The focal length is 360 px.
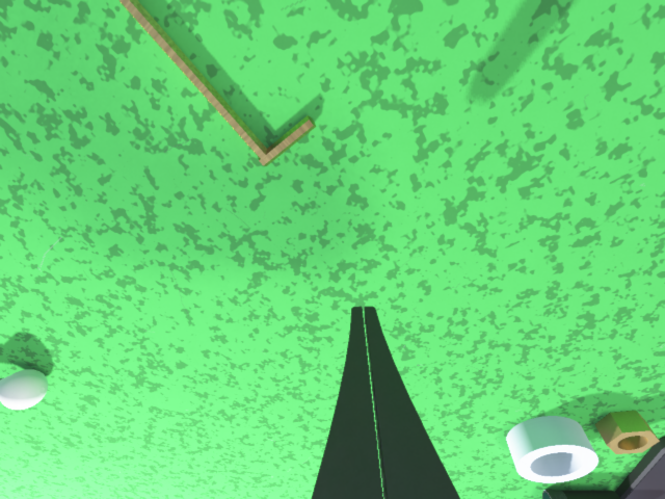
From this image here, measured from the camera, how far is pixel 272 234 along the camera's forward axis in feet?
0.557

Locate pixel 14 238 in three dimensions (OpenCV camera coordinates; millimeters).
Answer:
(-161, -5, 180)

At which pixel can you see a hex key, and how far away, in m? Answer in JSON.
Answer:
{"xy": [212, 93], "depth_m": 0.132}

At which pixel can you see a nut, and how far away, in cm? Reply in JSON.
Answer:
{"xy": [626, 427], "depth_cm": 22.0}

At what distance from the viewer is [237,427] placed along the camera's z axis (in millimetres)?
266

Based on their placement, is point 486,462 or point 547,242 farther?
point 486,462

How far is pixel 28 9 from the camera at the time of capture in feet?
0.408

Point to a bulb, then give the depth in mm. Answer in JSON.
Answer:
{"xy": [23, 389], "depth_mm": 224}

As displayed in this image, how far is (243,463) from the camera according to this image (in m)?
0.296

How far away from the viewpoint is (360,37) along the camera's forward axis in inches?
4.84

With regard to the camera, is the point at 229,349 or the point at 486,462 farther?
the point at 486,462

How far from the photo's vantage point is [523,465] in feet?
0.772

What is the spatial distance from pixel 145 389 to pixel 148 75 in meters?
0.205

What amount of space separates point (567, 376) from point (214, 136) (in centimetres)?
23.4

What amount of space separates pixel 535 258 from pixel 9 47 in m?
0.231

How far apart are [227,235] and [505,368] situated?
17.6cm

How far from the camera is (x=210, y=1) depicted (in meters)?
0.120

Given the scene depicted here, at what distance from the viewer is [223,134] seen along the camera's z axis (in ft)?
0.474

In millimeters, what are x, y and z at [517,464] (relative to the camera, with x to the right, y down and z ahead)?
(122, 141, 235)

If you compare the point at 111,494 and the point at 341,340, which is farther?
the point at 111,494
